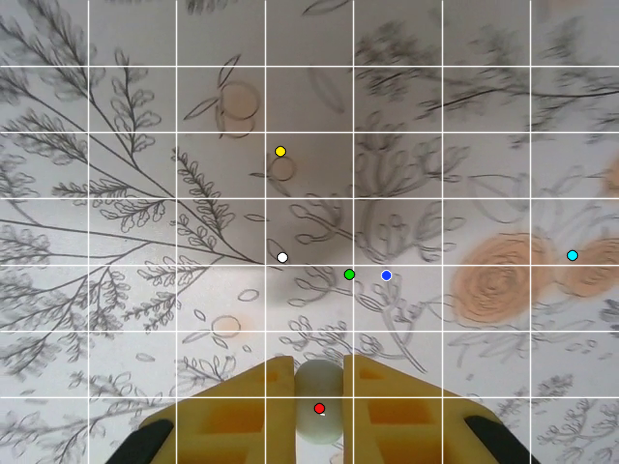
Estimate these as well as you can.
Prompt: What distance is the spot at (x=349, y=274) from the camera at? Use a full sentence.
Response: The picture puts the spot at (x=349, y=274) at a depth of 121 millimeters.

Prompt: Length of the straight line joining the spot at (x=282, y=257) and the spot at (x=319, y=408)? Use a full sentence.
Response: The real-world distance between the spot at (x=282, y=257) and the spot at (x=319, y=408) is approximately 45 millimeters.

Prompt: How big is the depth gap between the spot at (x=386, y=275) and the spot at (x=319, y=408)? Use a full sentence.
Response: Taking the spot at (x=319, y=408) as the reference, the spot at (x=386, y=275) is farther away by 40 millimeters.

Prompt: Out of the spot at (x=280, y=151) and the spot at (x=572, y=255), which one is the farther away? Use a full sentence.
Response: Of the spot at (x=280, y=151) and the spot at (x=572, y=255), the one farther from the camera is the spot at (x=572, y=255).

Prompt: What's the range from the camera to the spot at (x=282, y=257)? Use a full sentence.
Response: In camera coordinates, the spot at (x=282, y=257) has a depth of 114 millimeters.

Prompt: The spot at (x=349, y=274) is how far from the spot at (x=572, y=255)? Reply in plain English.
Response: Straight-line distance, the spot at (x=572, y=255) to the spot at (x=349, y=274): 84 millimeters.

